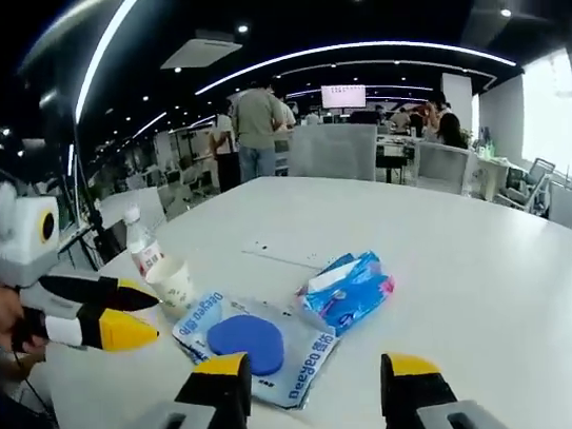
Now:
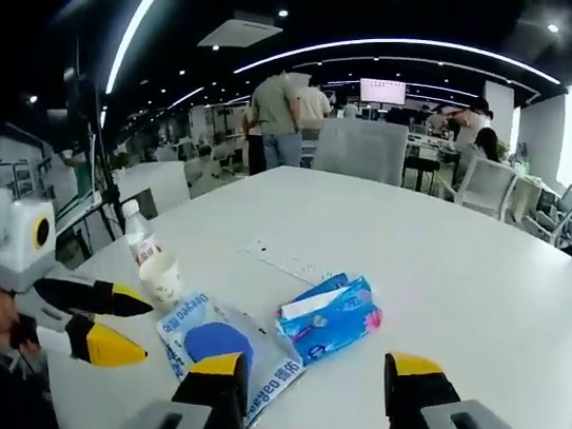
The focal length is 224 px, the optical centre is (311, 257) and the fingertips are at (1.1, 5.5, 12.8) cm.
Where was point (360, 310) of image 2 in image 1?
[373, 280]
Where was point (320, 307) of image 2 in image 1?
[340, 278]
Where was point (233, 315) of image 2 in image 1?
[253, 306]
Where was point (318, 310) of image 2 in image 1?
[339, 282]
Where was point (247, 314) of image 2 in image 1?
[266, 302]
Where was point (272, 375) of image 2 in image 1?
[310, 349]
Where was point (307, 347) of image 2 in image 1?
[336, 317]
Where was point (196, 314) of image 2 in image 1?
[213, 313]
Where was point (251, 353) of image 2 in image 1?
[279, 336]
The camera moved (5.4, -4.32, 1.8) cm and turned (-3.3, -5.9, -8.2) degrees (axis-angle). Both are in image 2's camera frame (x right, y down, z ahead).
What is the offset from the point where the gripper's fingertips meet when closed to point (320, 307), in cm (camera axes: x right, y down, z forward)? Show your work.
Match in image 1: (340, 278)
Lens distortion: small
Without the rotation = (340, 278) rotated by (3.3, 5.9, 8.2) degrees = (361, 271)
Disparity in x = 361 − 320 = 41 px
Pixels from centre = 361 − 311 = 50 px
Depth = (focal length × move right − pixels from centre × move ahead) / disparity = (224 × 5.4 − 50 × 1.8) / 41 = (1209.6 − 90) / 41 = 1119.6 / 41 = 27.3 cm
Right of the camera = (x − centre x) × depth / focal length = (320 − 311) × 27.3 / 224 = 1.1 cm
Down from the camera = (y − centre y) × depth / focal length = (307 − 257) × 27.3 / 224 = 6.1 cm
From the fingertips = (right, down, depth) − fingertips = (1.1, 6.1, 27.3) − (1.1, 5.5, 12.8) = (0.0, 0.6, 14.5) cm
Would closing now pinch that exact spot? no
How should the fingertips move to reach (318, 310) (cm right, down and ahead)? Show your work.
Match in image 1: (339, 282)
Lens distortion: small
Without the rotation = (339, 282) rotated by (3.3, 5.9, 8.2) degrees = (360, 275)
Disparity in x = 360 − 318 = 42 px
Pixels from centre = 360 − 311 = 49 px
Depth = (focal length × move right − pixels from centre × move ahead) / disparity = (224 × 5.4 − 49 × 1.8) / 42 = (1209.6 − 88.2) / 42 = 1121.4 / 42 = 26.7 cm
Right of the camera ≈ 0.9 cm
Down from the camera ≈ 6.5 cm
From the fingertips = (right, down, depth) − fingertips = (0.9, 6.5, 26.7) − (1.1, 5.5, 12.8) = (-0.2, 1.0, 13.9) cm
Would closing now pinch that exact spot? no
